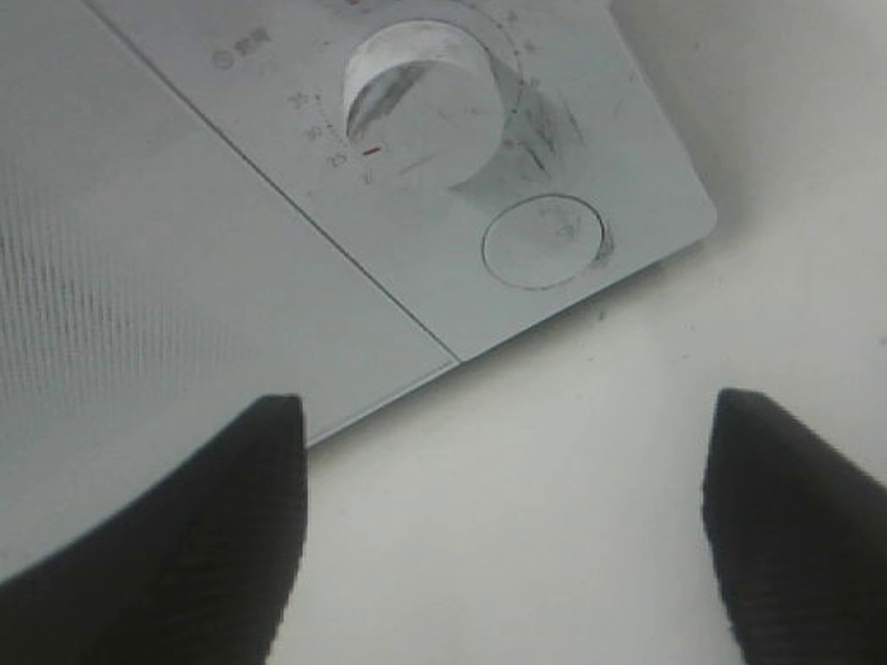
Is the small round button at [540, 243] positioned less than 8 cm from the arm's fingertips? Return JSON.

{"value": false}

